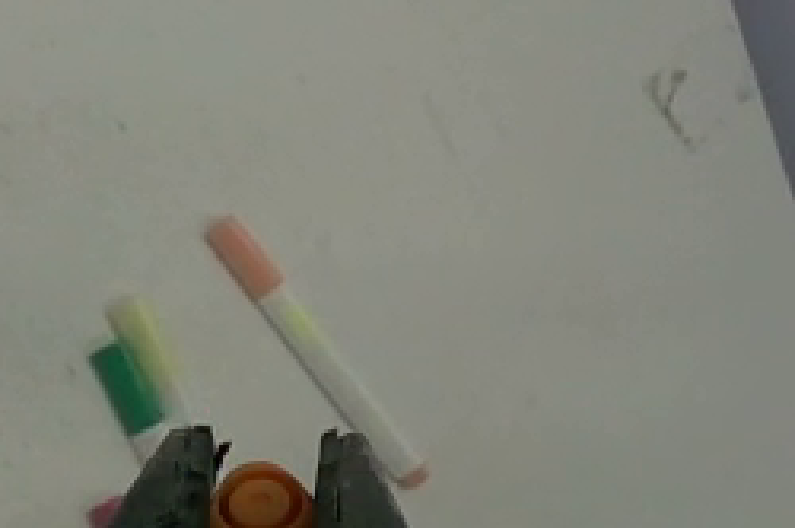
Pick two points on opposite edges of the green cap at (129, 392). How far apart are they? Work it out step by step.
Actual size ~ 3.0 cm
Edges: (105, 345), (147, 427)
Size in the image = sqrt((147 - 105)**2 + (427 - 345)**2) = 92 px
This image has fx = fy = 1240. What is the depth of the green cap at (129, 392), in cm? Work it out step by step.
Depth = focal length * actual size / size in the image = 1240 * 3.0 / 92 = 40.4 cm
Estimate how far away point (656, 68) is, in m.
0.659
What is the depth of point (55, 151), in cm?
42.2
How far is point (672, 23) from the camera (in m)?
0.681
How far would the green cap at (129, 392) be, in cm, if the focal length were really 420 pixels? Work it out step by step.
Depth = focal length * actual size / size in the image = 420 * 3.0 / 92 = 13.7 cm
